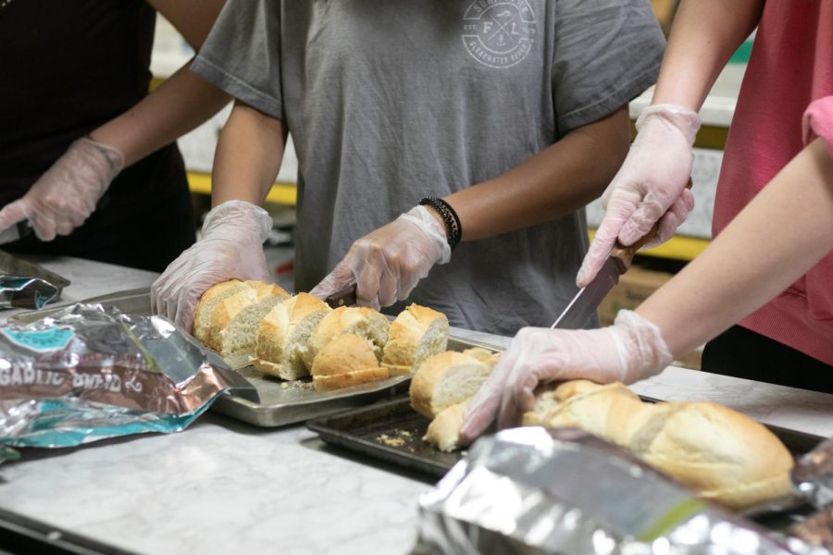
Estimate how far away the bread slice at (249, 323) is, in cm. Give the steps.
Edge pixels: (271, 284), (226, 362)
Physical span ≈ 8.5 cm
Span in the image = √((271 − 226)² + (362 − 284)²) = 90 px
Focal length ≈ 2000 px
Depth = focal length × physical span ÷ span in the image = 2000 × 8.5 ÷ 90 = 188.9 cm
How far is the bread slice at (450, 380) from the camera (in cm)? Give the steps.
Edge pixels: (410, 404), (489, 361)
Physical span ≈ 7.6 cm
Span in the image = √((489 − 410)² + (404 − 361)²) = 90 px
Depth = focal length × physical span ÷ span in the image = 2000 × 7.6 ÷ 90 = 168.9 cm
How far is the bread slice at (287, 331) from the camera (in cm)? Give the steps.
Edge pixels: (305, 293), (274, 377)
Physical span ≈ 8.2 cm
Span in the image = √((305 − 274)² + (377 − 293)²) = 90 px
Depth = focal length × physical span ÷ span in the image = 2000 × 8.2 ÷ 90 = 182.2 cm
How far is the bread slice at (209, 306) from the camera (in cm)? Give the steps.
Edge pixels: (236, 279), (195, 338)
Physical span ≈ 6.8 cm
Span in the image = √((236 − 195)² + (338 − 279)²) = 72 px
Depth = focal length × physical span ÷ span in the image = 2000 × 6.8 ÷ 72 = 188.9 cm
